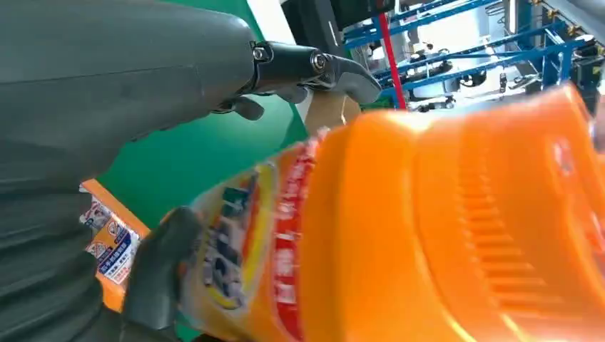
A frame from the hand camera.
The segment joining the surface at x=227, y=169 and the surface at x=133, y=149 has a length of 6.5 in.
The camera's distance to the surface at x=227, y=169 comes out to 20.1 in.
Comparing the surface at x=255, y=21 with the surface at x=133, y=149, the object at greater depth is the surface at x=255, y=21.
